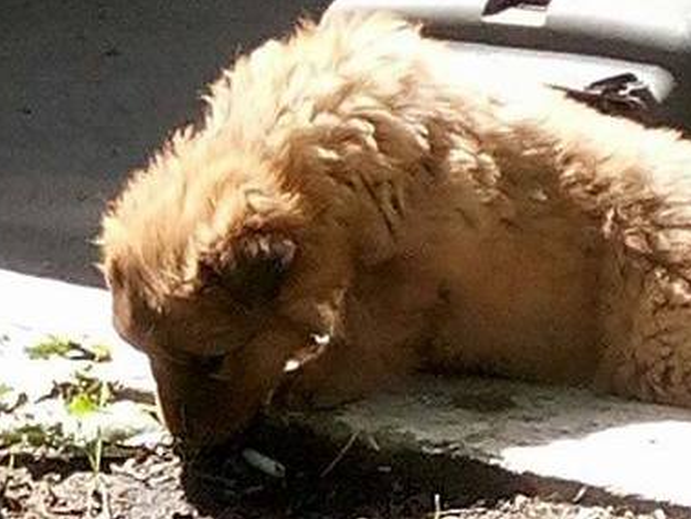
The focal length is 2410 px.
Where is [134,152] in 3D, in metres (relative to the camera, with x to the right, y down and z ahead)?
(-0.65, -0.33, 7.42)

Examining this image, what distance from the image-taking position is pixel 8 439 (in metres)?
4.08

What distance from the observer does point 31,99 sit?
8.01 meters

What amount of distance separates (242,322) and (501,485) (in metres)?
0.55

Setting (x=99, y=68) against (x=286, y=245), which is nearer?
(x=286, y=245)

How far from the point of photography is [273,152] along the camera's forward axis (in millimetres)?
4131

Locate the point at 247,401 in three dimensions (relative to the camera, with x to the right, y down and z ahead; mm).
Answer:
(-165, 239, 4069)

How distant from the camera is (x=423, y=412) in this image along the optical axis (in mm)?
4093

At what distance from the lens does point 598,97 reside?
4641 millimetres

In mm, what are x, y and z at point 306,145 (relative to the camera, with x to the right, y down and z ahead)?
(-67, -196, 4140)

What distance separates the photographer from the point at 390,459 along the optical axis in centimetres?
395

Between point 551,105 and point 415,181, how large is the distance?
0.36m

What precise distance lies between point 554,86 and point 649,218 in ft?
1.41

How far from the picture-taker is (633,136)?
4.40m

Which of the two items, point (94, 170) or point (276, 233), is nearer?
point (276, 233)

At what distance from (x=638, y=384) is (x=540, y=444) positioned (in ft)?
1.64

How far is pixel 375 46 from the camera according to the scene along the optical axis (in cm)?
431

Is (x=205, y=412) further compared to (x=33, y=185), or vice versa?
(x=33, y=185)

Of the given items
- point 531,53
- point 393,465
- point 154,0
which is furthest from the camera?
point 154,0

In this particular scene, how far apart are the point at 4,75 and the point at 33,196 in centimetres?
125

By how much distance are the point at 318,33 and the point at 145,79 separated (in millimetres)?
3827

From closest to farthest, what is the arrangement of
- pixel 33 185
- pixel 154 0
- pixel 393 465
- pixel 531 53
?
1. pixel 393 465
2. pixel 531 53
3. pixel 33 185
4. pixel 154 0

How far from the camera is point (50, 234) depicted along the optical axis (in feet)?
22.1
